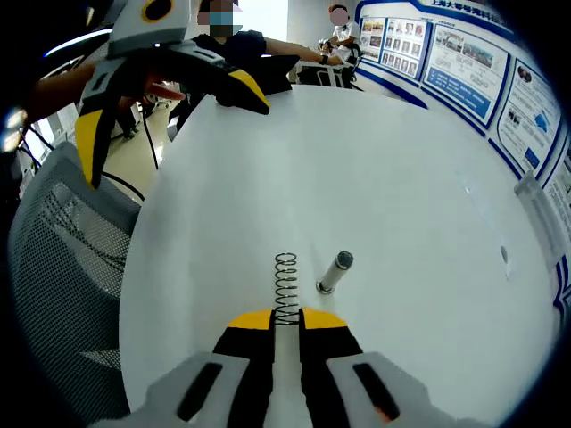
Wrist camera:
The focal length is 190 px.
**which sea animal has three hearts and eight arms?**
an octopus

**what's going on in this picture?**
a black and yellow gripper is at a spring over a white table, with people and wall posters in the background.

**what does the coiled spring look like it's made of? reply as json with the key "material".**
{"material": "metal"}

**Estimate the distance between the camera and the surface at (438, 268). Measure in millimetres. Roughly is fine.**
166 millimetres

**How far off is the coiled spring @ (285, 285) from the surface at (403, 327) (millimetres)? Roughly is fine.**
122 millimetres

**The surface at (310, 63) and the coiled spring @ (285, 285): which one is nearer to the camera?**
the coiled spring @ (285, 285)

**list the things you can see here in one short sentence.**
there's a spring, a small cylinder, a white table, a mesh chair, gripper fingers, wall posters and people in the background.

